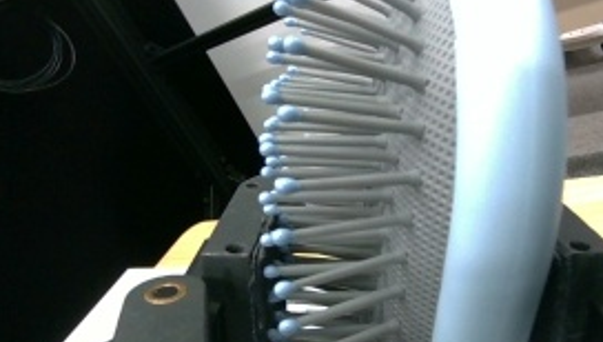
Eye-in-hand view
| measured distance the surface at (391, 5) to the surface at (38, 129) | 1.4 metres |
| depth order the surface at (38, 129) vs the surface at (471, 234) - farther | The surface at (38, 129) |
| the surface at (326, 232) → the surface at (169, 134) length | 1.4 metres |
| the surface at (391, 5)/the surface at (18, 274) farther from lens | The surface at (18, 274) |
